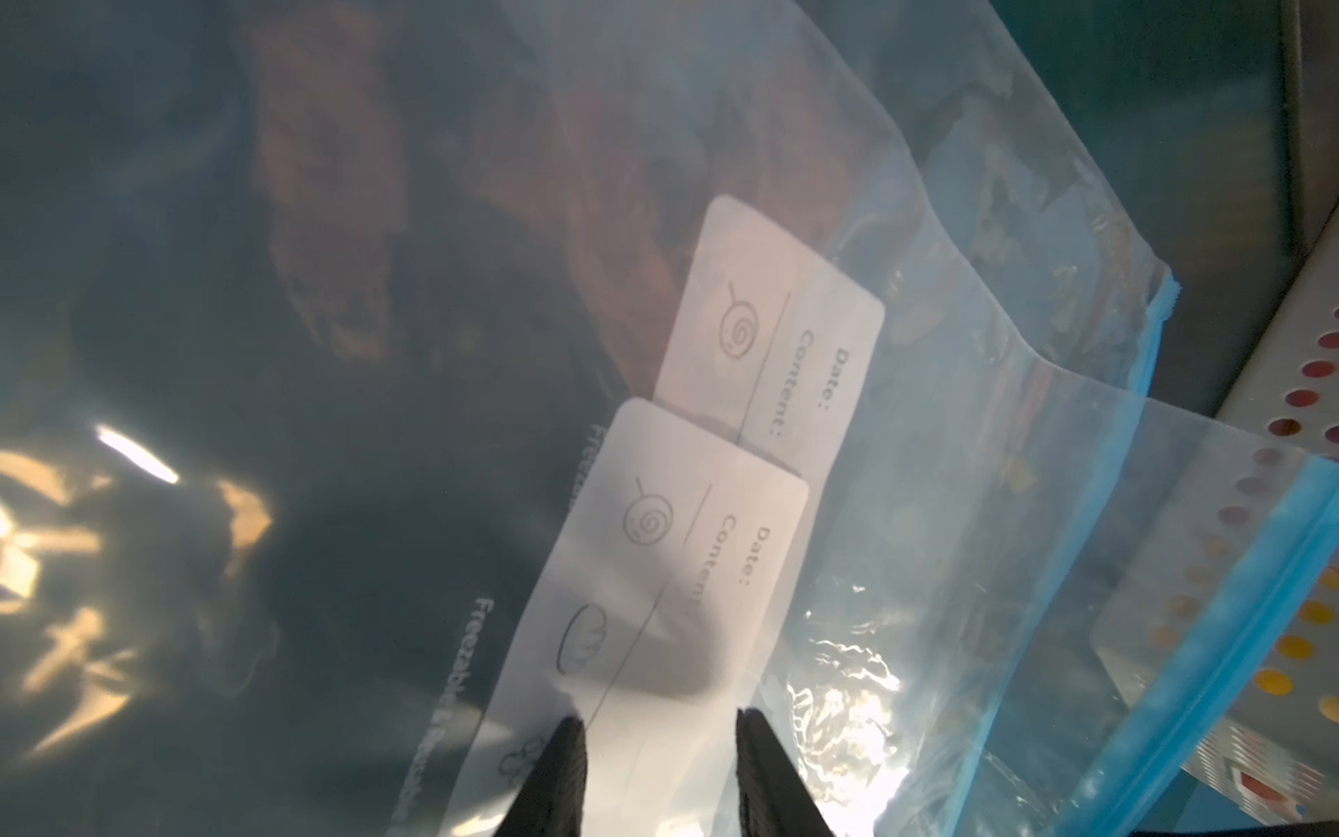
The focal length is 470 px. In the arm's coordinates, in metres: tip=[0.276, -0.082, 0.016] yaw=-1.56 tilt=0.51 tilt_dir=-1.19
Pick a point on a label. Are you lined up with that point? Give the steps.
Label: at (644, 614)
Spot straight below the gripper: (651, 702)
Error right in the image: about -0.002 m
Error up in the image: about 0.021 m
Image right, in the arm's axes = (cos(yaw), sin(yaw)) = (cos(-1.56), sin(-1.56)) = (0.011, -1.000)
Image up, in the arm's axes = (-sin(yaw), cos(yaw)) = (1.000, 0.011)
Move = error right * image right + error up * image up = -0.002 * (0.011, -1.000) + 0.021 * (1.000, 0.011) = (0.021, 0.002) m
Target = tip + move = (0.276, -0.082) + (0.021, 0.002) = (0.297, -0.080) m
Distance to move = sqrt(0.021^2 + 0.002^2) = 0.021 m
Lined up (within 0.02 m)? 0.021 >= 0.02, so no
